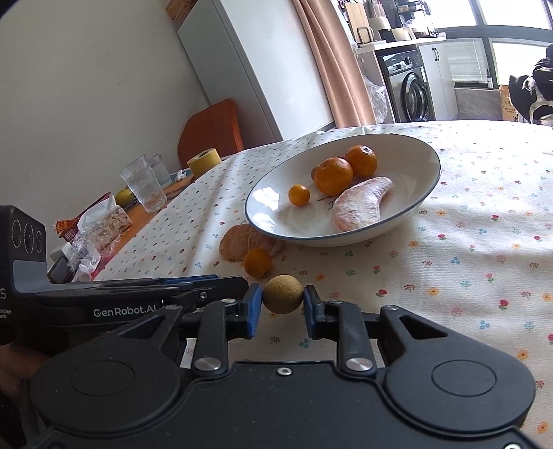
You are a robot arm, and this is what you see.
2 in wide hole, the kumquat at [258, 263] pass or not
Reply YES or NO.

YES

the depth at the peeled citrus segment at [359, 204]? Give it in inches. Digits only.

8.4

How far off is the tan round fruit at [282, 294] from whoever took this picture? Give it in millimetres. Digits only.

131

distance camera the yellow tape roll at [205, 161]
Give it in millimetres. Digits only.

572

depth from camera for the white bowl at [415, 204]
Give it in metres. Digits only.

0.163

